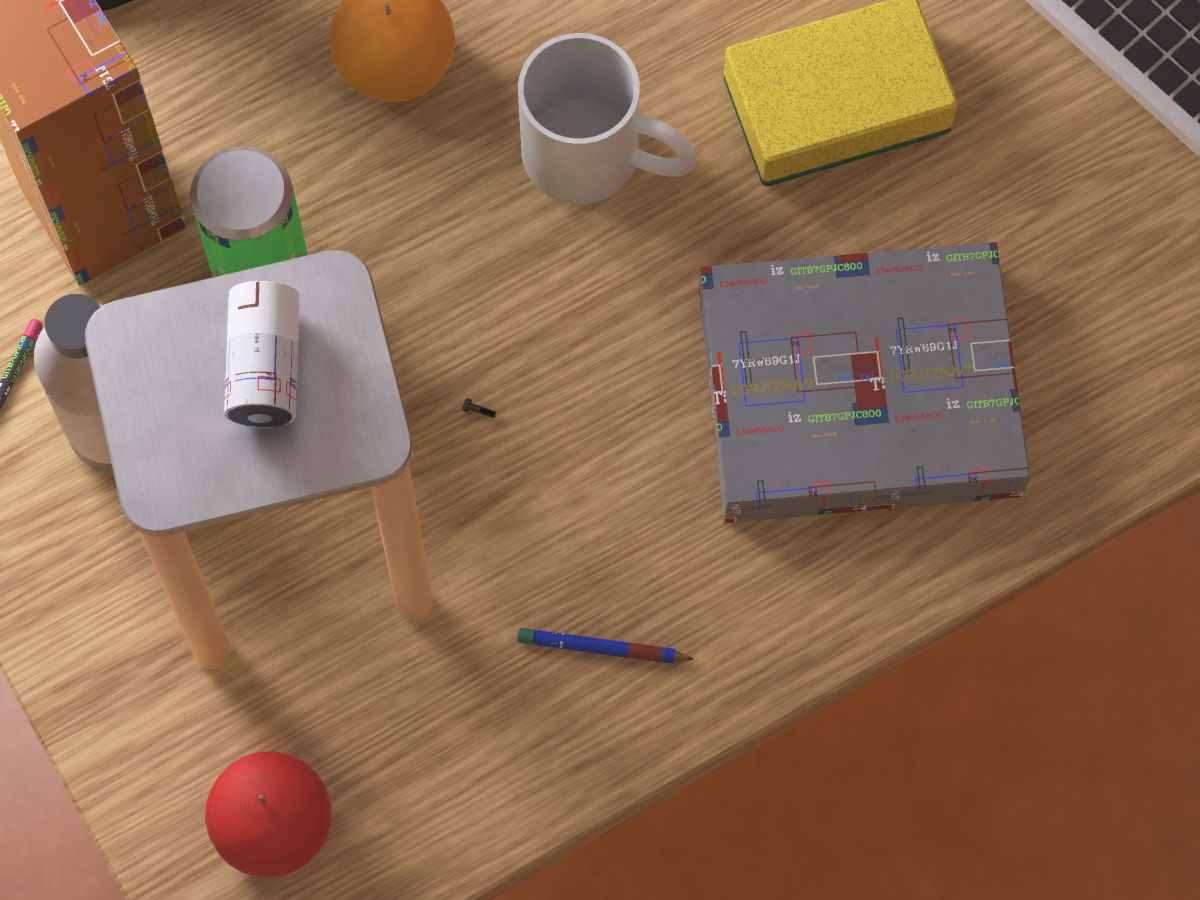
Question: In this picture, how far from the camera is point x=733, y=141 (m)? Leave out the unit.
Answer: 1.8

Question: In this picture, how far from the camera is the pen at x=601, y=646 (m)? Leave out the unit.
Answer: 1.7

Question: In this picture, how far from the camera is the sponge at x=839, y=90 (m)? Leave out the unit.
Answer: 1.8

